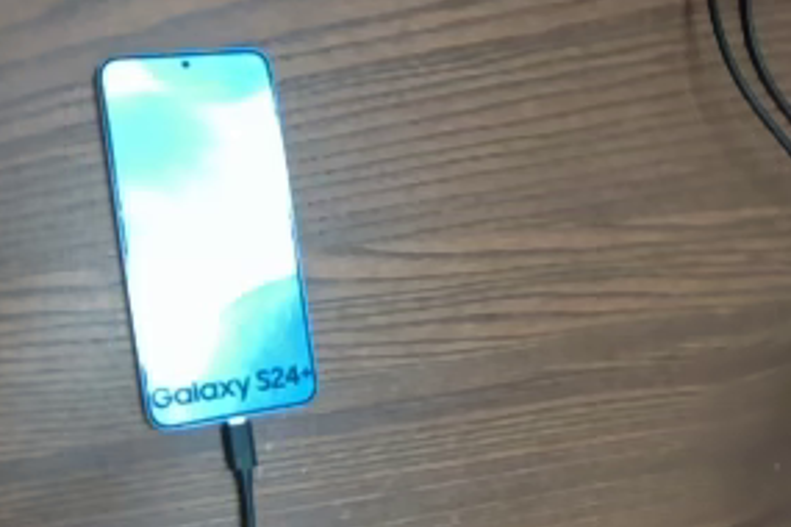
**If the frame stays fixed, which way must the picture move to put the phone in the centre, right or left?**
right

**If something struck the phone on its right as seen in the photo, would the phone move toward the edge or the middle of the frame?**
the edge

